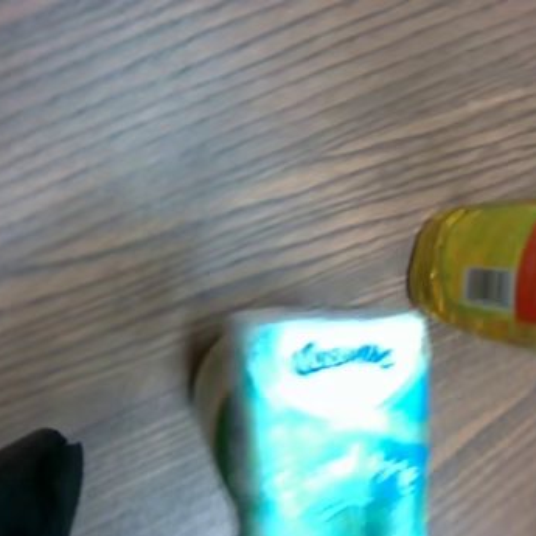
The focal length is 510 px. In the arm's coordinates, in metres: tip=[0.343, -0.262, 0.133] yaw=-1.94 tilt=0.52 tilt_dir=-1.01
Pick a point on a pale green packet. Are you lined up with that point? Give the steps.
Pale green packet: at (311, 387)
Going straight down, the gripper lands at: (268, 413)
Offset right in the picture ≈ 0.011 m
Offset up in the picture ≈ 0.005 m
Picture right, in the arm's axes = (cos(yaw), sin(yaw)) = (cos(-1.94), sin(-1.94)) = (-0.361, -0.933)
Picture up, in the arm's axes = (-sin(yaw), cos(yaw)) = (0.933, -0.361)
Move = offset right × picture right + offset up × picture up = 0.011 × (-0.361, -0.933) + 0.005 × (0.933, -0.361) = (0.001, -0.012) m
Goal = tip + move = (0.343, -0.262) + (0.001, -0.012) = (0.344, -0.274) m
Length of the move = √(0.001² + (-0.012)²) = 0.012 m
Lined up (within 0.02 m)? 0.012 < 0.02, so yes
